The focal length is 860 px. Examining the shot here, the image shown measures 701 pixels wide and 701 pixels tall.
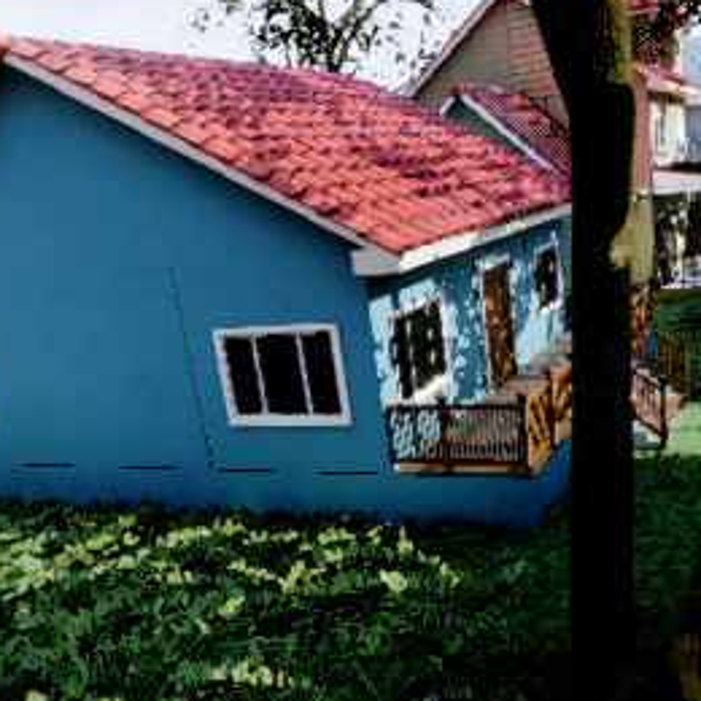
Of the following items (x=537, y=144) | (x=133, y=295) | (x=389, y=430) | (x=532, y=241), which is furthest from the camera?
(x=537, y=144)

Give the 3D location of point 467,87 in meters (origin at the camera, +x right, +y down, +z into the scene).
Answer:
(3.08, -6.52, 23.25)

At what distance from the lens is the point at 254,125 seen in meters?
13.3

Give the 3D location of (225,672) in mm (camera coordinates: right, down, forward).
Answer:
(-1259, 3275, 8395)

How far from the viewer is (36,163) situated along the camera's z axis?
13.3m

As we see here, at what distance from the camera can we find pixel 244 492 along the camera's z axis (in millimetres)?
12914

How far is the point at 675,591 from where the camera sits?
8.89 metres

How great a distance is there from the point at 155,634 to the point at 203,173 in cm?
602

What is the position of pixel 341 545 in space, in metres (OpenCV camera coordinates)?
(-0.11, 2.59, 11.03)

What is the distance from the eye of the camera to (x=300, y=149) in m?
12.9

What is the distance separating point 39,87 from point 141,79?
139 cm

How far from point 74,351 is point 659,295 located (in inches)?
753

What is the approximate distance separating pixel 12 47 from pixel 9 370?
192 inches

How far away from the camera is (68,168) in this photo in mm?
13024

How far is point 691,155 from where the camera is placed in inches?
1536

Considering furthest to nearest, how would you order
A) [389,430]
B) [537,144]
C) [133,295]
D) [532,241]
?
[537,144] → [532,241] → [133,295] → [389,430]

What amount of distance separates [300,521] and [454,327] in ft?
13.2

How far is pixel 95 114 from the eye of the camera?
1259cm

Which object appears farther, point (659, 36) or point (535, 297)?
point (659, 36)

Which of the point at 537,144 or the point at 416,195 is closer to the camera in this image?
the point at 416,195

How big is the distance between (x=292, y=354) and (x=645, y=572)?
5.47m

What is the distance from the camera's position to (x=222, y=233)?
12.1 metres

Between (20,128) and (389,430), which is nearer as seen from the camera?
(389,430)
